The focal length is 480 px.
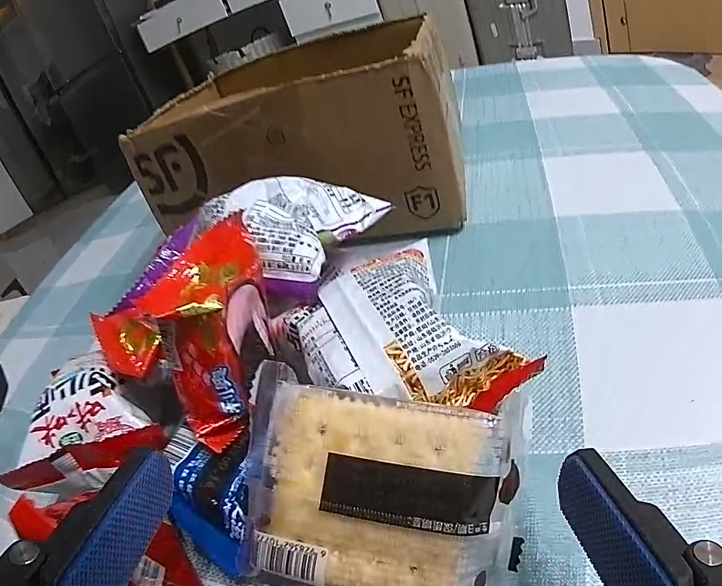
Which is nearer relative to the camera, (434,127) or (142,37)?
(434,127)

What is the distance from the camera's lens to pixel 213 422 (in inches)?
6.40

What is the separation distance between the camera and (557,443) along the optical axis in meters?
0.150

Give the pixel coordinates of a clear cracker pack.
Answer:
(389, 483)

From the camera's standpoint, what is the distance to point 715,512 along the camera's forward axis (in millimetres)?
109

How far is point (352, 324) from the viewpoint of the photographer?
0.529ft

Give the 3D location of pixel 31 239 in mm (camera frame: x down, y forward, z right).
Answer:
(-353, 2363, -1997)

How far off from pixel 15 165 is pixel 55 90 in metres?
0.729

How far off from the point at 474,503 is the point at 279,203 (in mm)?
145

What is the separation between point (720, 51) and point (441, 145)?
2420 millimetres

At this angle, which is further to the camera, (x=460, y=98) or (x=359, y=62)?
(x=460, y=98)

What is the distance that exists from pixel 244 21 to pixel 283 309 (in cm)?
211.2

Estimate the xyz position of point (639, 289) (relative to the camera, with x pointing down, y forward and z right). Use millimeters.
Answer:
(-3, 190, 128)

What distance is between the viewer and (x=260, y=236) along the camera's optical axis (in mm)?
188

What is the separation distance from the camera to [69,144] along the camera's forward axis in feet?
6.761

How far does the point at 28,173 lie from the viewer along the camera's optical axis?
2263mm

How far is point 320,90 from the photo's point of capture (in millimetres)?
218

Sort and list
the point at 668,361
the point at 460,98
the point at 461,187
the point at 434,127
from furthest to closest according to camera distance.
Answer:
the point at 460,98
the point at 461,187
the point at 434,127
the point at 668,361
